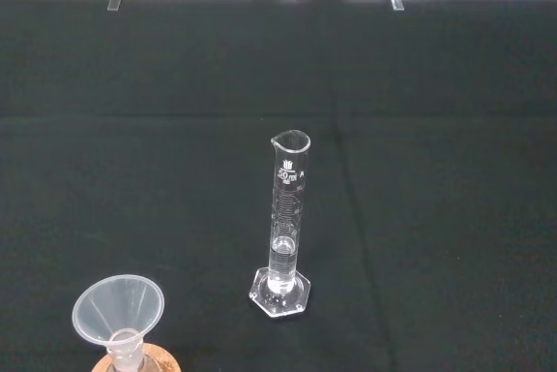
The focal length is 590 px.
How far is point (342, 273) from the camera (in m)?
0.61
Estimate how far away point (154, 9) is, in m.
1.02
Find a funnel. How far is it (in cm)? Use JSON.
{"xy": [119, 310], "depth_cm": 44.0}
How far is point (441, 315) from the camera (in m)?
0.57
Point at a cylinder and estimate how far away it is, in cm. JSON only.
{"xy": [283, 227], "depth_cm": 51.3}
